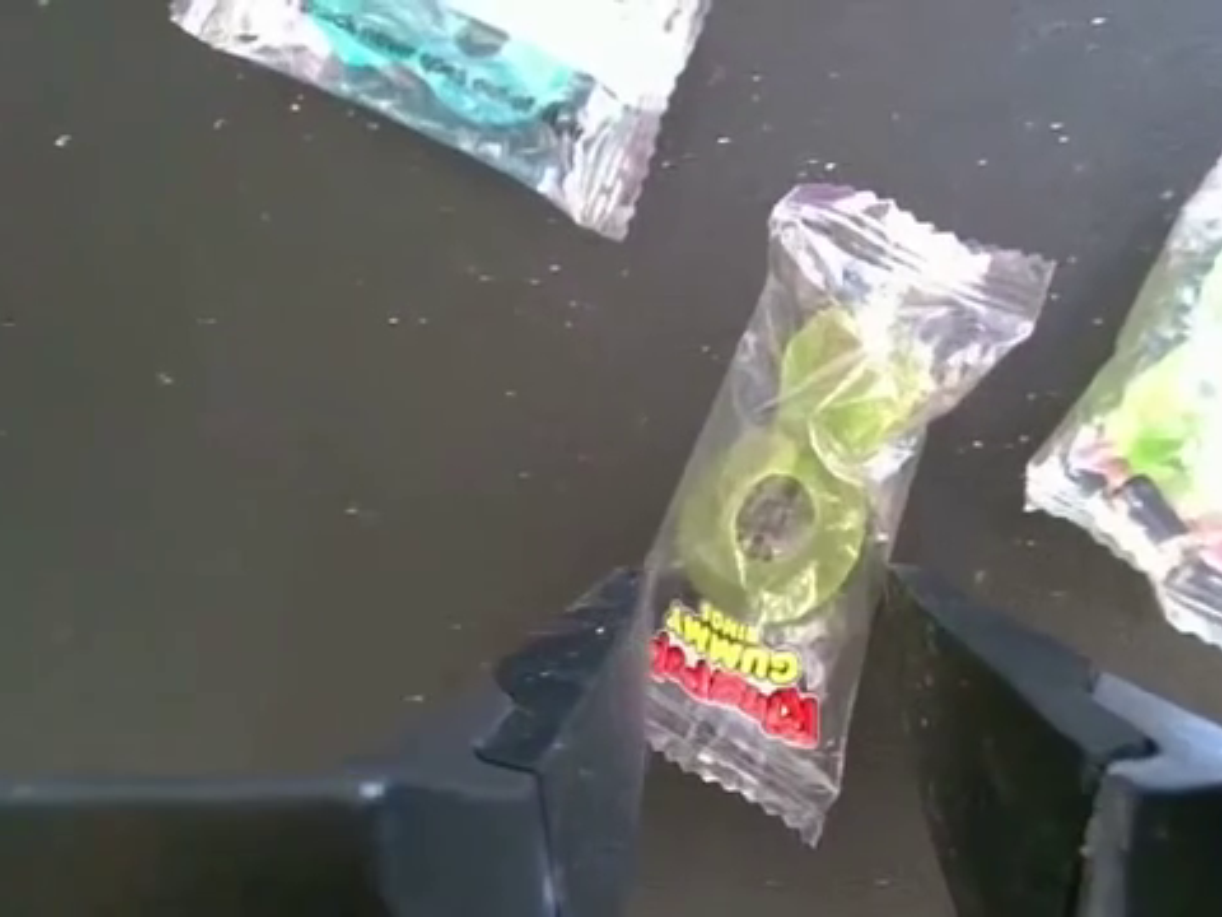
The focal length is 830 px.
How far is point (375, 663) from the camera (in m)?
0.125
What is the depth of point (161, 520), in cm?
13.3
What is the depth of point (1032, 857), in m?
0.069
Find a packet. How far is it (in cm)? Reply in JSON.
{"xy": [897, 306], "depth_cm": 10.0}
